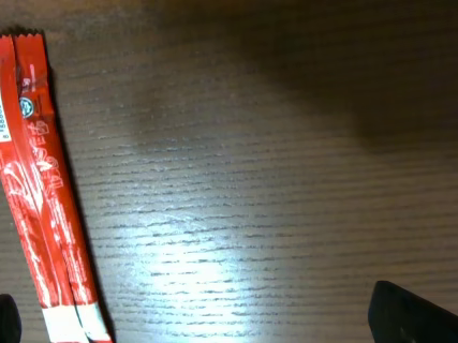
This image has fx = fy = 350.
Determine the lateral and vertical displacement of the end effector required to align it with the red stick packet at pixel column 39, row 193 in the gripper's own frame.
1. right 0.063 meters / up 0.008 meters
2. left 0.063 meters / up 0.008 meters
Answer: 2
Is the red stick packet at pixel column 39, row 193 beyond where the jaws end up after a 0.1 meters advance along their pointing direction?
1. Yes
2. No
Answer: 2
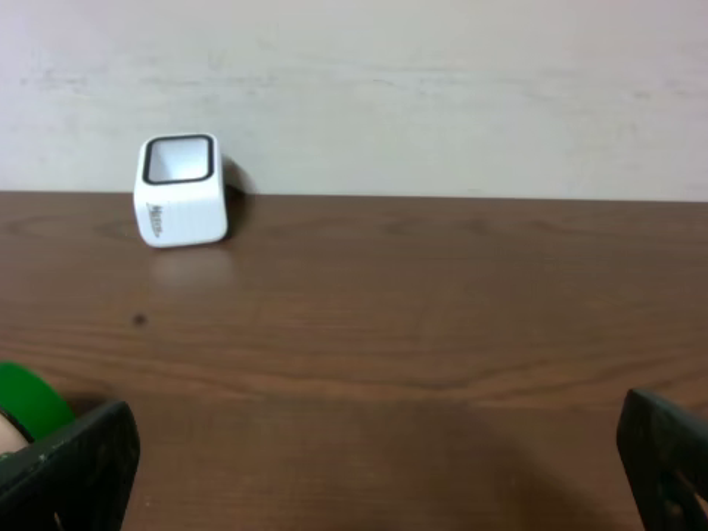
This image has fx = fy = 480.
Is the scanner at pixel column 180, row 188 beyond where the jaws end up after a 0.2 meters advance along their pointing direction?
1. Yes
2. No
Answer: 1
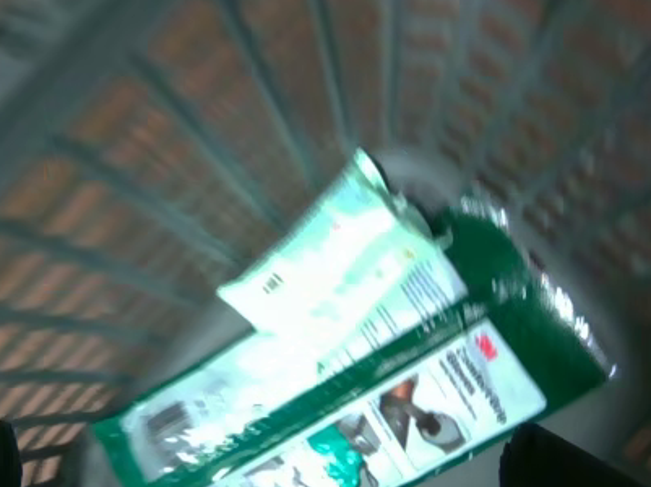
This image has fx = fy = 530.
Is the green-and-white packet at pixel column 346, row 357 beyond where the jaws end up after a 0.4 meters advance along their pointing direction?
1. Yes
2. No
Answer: 2
